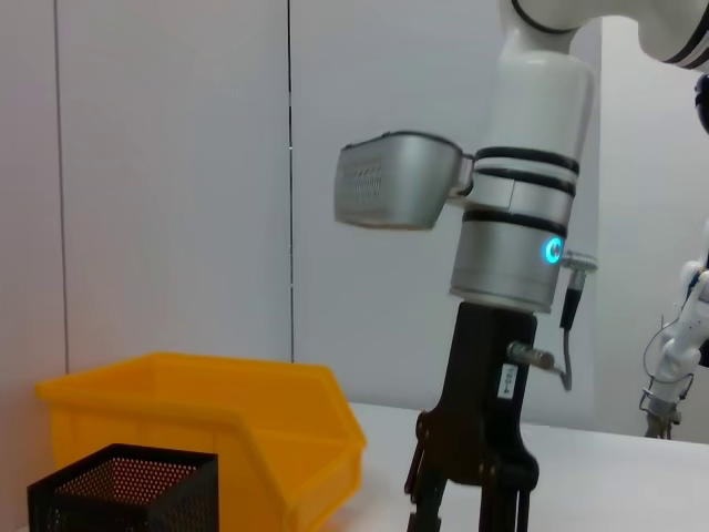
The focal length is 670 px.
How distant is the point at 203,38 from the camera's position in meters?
0.739

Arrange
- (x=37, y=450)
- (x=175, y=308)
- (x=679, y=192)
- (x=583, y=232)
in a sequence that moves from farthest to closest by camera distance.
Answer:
(x=679, y=192), (x=583, y=232), (x=175, y=308), (x=37, y=450)

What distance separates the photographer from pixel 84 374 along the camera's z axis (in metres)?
0.540

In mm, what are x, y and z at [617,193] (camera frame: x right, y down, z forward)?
(858, -240, 2160)

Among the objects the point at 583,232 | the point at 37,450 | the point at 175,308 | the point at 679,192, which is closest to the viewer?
the point at 37,450

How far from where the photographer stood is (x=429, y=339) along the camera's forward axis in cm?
85.8

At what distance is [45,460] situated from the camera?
54.7 cm

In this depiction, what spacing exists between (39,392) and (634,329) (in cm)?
205.9

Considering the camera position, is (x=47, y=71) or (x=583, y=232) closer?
(x=47, y=71)

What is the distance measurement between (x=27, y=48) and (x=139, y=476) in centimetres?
34.8

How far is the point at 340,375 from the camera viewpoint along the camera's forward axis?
2.945 feet

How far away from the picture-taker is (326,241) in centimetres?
89.8

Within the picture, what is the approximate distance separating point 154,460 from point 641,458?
49.5cm

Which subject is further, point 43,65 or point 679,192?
point 679,192

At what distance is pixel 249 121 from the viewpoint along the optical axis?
82.2 cm

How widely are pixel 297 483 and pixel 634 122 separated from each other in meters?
1.955

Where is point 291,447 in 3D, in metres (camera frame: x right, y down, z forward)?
(-0.045, 0.147, 0.556)

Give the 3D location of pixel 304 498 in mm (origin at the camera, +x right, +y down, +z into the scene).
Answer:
(-28, 149, 441)

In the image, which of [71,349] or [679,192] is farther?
[679,192]

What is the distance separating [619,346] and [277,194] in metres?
1.693

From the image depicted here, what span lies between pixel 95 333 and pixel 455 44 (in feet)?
1.765

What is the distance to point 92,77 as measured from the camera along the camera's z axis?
1.946 feet

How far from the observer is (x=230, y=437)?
0.438 meters
